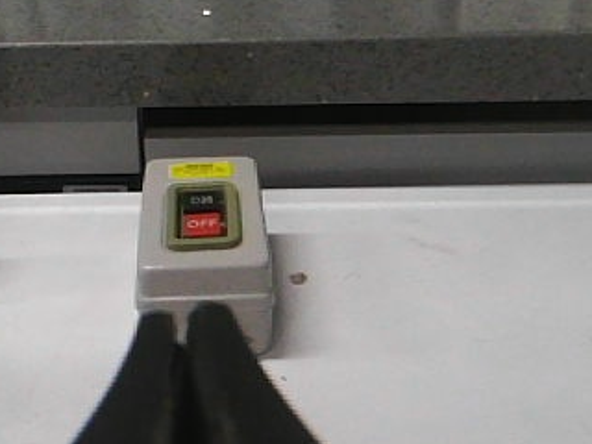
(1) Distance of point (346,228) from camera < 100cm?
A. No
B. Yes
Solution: B
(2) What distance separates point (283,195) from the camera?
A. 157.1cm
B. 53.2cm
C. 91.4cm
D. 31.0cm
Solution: B
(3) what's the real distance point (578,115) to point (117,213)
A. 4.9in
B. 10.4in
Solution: B
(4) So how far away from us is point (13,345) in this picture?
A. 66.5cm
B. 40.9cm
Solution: B
